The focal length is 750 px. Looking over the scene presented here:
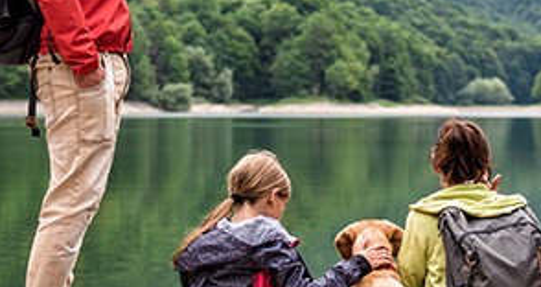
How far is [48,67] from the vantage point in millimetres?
4102

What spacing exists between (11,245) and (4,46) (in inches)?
376

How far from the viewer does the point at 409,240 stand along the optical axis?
398cm

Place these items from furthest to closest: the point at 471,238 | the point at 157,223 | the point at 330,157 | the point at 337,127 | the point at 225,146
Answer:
the point at 337,127, the point at 225,146, the point at 330,157, the point at 157,223, the point at 471,238

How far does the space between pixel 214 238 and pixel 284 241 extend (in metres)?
0.36

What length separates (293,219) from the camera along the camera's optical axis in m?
15.3

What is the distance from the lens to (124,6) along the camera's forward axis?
14.2 ft

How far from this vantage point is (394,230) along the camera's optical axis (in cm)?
419

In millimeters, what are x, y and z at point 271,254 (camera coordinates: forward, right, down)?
(3850, 13, 560)

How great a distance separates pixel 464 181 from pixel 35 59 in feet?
7.73

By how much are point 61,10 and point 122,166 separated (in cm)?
2217

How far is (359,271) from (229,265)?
2.18 ft

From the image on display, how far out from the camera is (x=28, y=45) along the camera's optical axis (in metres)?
4.18

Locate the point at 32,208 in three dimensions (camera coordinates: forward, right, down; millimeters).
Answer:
(16457, -4877, 1338)

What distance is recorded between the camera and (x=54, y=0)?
3.84 m

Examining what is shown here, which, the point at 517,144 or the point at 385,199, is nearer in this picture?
the point at 385,199

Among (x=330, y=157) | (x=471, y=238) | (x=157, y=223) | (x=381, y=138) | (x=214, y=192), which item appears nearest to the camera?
(x=471, y=238)

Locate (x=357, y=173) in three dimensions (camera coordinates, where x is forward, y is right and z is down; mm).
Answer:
(23137, 2726, 939)

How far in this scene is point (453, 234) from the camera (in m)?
3.65

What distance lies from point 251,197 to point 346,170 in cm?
2040

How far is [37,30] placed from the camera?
4177 mm

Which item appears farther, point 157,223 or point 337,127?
point 337,127

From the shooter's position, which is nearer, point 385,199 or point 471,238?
point 471,238
